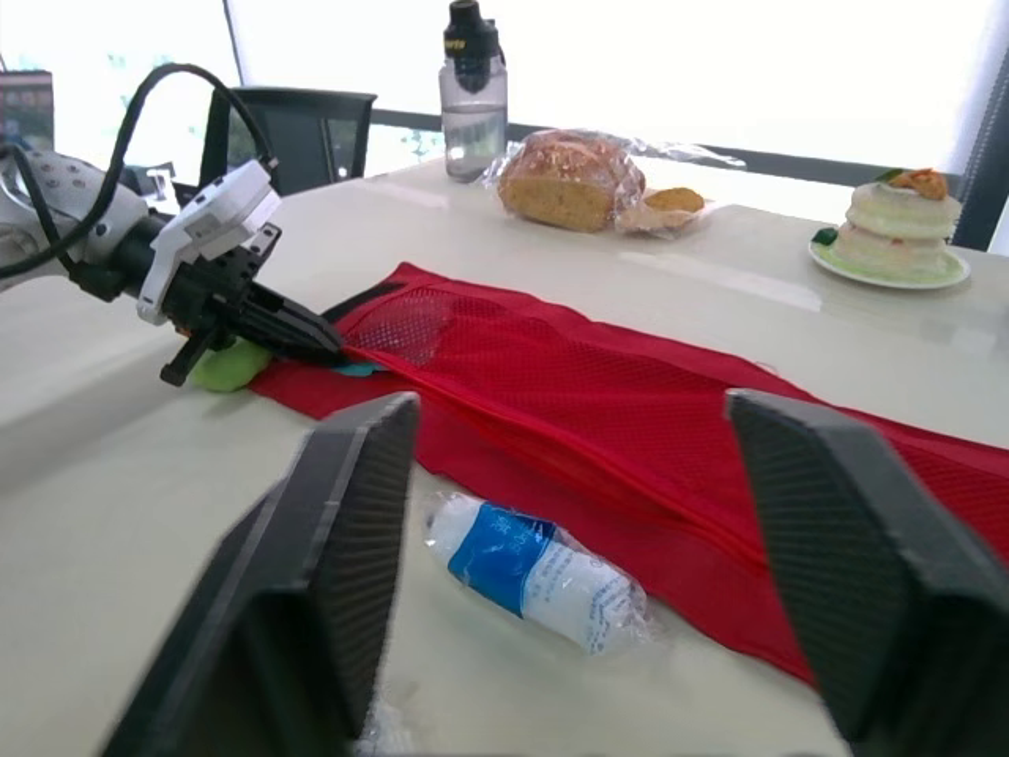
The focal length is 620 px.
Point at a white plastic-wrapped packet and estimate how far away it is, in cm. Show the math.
Position in the image: (521, 560)
Edges: (431, 514), (648, 629)
Apparent size = √((648 − 431)² + (629 − 514)²) = 246 px
True size ≈ 9.9 cm
Depth = focal length × true size / apparent size = 620 × 9.9 / 246 = 25.0 cm
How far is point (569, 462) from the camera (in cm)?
31.3
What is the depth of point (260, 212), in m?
0.35
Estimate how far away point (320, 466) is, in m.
0.07
